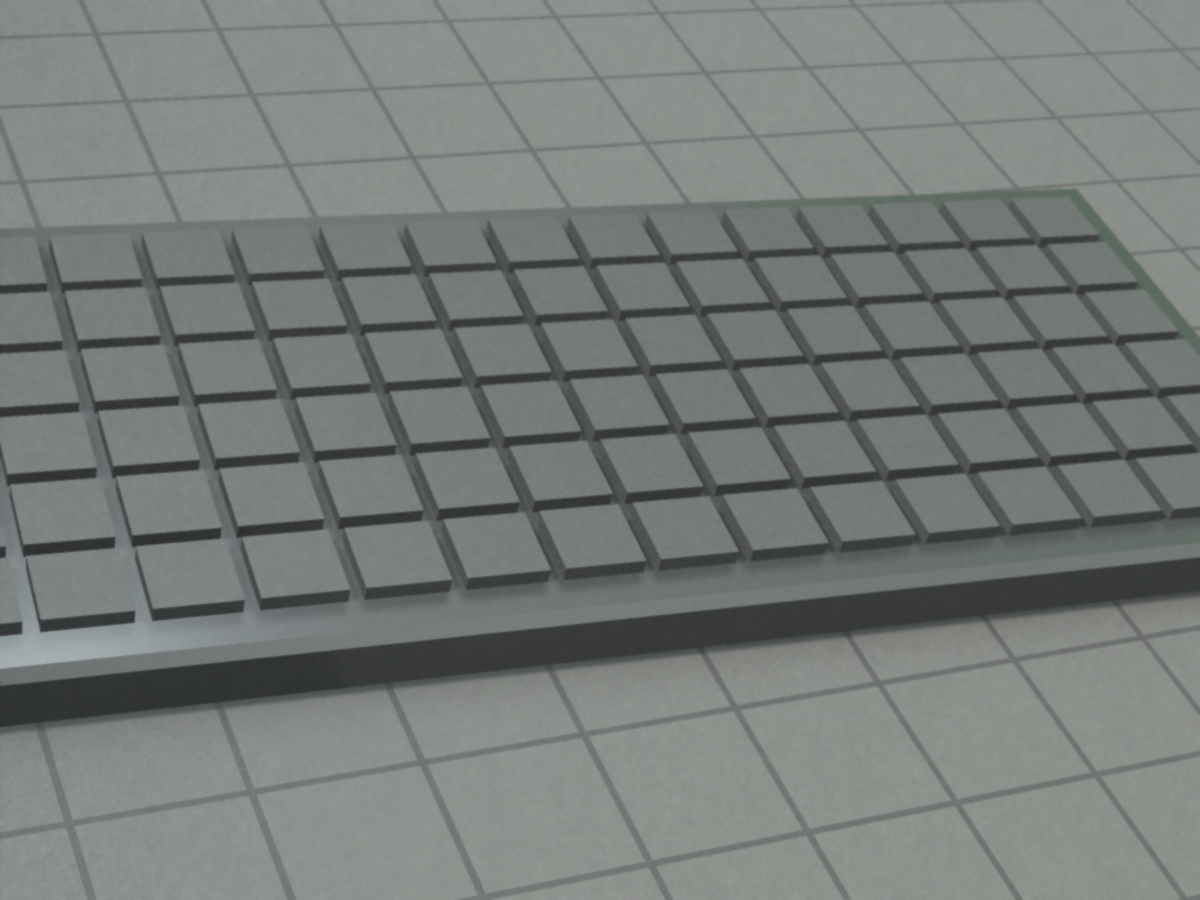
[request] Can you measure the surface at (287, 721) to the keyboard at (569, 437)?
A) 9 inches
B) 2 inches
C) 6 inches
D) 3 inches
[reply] D
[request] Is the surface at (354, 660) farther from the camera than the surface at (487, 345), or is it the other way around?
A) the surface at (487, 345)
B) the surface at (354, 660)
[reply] A
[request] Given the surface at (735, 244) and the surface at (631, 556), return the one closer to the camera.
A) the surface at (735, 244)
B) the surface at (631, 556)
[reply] B
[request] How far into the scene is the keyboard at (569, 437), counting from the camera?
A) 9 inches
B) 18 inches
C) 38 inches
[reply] B
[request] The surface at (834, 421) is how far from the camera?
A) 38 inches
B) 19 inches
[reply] B
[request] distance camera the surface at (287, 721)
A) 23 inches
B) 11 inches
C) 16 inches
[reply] C
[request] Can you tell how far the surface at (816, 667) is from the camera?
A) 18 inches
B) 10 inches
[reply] A
